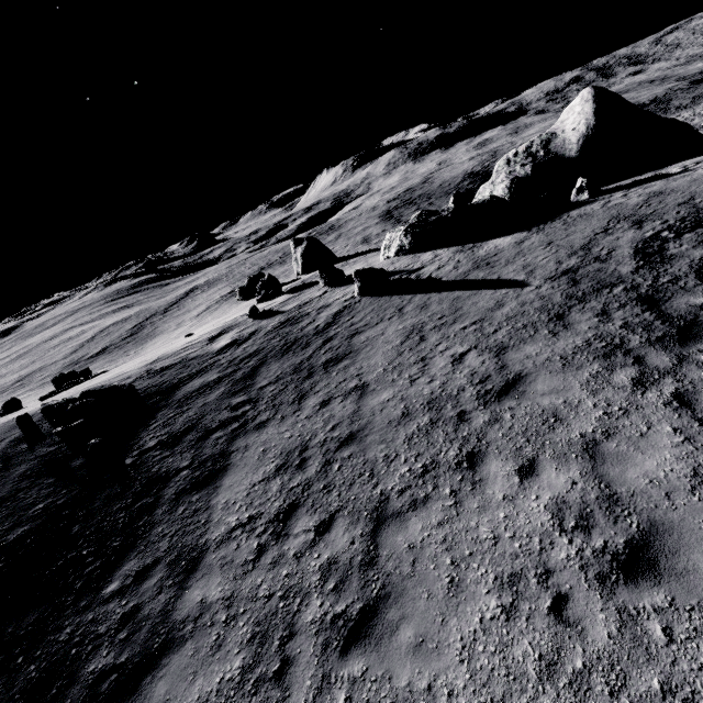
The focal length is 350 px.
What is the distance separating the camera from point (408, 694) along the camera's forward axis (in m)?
4.59

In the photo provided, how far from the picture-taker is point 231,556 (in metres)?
7.31

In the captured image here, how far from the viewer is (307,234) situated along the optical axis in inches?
3076

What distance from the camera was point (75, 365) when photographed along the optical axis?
54.8 m

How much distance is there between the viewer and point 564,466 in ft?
21.2

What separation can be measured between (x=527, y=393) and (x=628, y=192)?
16816mm

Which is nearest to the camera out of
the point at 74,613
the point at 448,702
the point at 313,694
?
the point at 448,702

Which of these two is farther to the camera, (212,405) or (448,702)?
(212,405)

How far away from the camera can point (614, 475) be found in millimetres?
6023

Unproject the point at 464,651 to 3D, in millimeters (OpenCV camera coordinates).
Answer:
(1523, 4063, 4754)

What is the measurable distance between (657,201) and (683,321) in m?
10.2

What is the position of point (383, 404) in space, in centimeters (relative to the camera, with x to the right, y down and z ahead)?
(90, 147, 972)

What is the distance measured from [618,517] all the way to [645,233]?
12.2 metres

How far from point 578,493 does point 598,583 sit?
56.7 inches

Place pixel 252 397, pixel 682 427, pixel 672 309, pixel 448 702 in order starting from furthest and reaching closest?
pixel 252 397 → pixel 672 309 → pixel 682 427 → pixel 448 702

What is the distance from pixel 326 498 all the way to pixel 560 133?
31.3 m

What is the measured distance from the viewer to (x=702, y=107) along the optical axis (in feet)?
166

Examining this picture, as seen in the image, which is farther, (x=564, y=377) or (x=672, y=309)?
(x=672, y=309)

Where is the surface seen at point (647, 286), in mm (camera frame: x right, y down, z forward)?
(8580, -1894, 10188)

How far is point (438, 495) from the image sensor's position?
6.84 metres

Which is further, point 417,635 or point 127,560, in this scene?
point 127,560

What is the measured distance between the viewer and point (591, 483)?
6.04m

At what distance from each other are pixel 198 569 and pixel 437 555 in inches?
196
